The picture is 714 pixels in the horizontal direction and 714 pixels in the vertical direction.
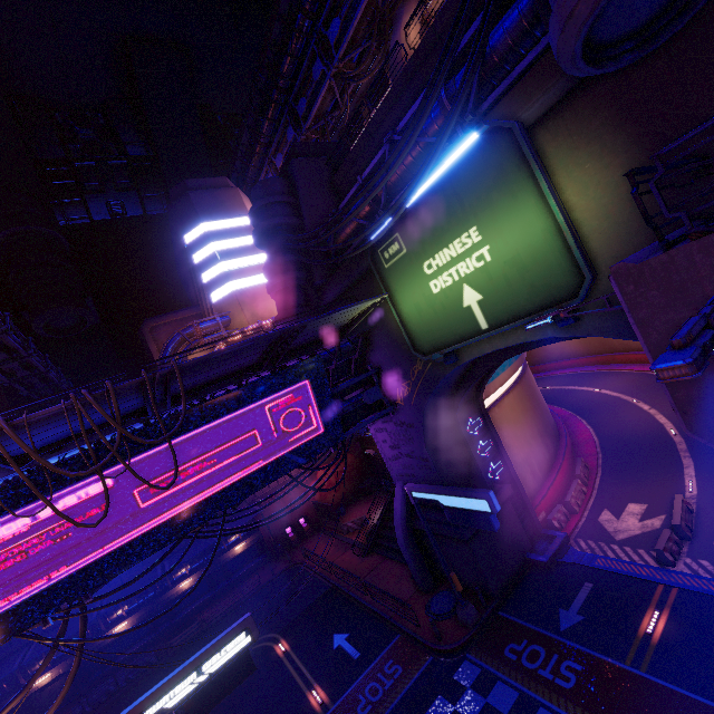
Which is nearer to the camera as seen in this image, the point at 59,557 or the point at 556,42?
the point at 556,42

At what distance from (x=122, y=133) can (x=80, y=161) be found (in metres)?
8.33

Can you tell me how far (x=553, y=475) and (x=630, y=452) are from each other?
20.9ft

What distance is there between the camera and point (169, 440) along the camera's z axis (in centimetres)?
891

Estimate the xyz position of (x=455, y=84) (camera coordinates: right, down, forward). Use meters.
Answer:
(3.18, -8.79, 11.51)

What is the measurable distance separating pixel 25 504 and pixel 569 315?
1594 cm

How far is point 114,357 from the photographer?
185 ft

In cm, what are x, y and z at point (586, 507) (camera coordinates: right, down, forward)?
(1408, 921, 2192)

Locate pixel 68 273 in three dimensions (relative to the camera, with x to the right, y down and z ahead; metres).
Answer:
(-35.09, -10.11, 43.44)

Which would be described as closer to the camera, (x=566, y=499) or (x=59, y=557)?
(x=59, y=557)

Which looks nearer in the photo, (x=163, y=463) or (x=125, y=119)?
(x=163, y=463)

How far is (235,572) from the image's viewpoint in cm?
3384

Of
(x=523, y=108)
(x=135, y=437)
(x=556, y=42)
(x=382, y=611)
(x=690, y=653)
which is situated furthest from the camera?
(x=382, y=611)

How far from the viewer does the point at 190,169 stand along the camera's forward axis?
62188 mm

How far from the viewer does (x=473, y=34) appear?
10477mm

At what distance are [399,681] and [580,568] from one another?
1023cm

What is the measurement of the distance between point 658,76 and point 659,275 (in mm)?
6185

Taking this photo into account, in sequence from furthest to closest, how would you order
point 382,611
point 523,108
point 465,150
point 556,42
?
point 382,611 → point 465,150 → point 523,108 → point 556,42

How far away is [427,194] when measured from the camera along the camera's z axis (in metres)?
12.6

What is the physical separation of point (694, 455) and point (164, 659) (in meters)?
39.0

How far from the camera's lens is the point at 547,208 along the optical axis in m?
9.80

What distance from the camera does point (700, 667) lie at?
11805 millimetres

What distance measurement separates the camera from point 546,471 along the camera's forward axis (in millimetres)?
24625
